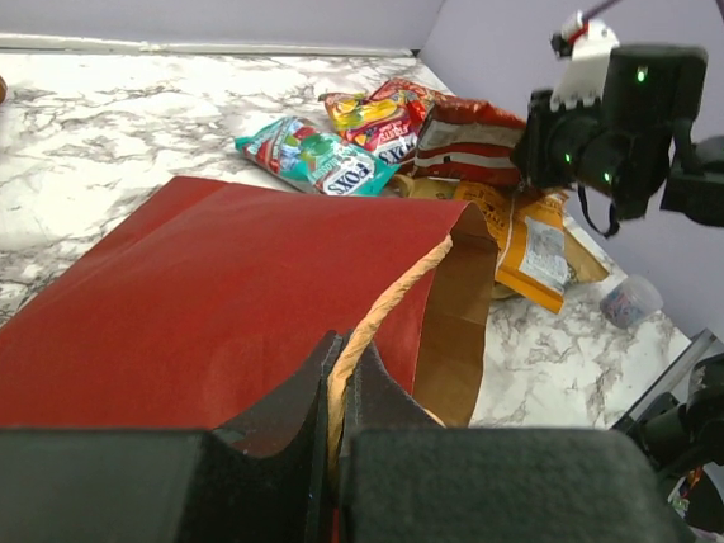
depth reading for the paper bag at (187, 298): 205mm
depth reading for the point at (661, 420): 536mm
depth reading for the point at (648, 244): 788mm
depth reading for the point at (472, 286): 291mm
depth reading for the point at (334, 390): 97mm
depth reading for the point at (56, 226): 450mm
the point at (520, 325) depth from viewpoint: 613mm
